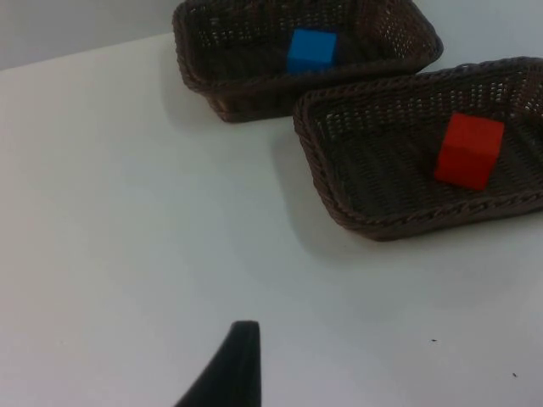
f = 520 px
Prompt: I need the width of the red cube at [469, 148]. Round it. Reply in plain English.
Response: The span of the red cube at [469, 148] from edge to edge is 2 inches.

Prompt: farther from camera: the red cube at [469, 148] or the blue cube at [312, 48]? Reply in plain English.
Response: Out of the red cube at [469, 148] and the blue cube at [312, 48], the one further from the camera is the blue cube.

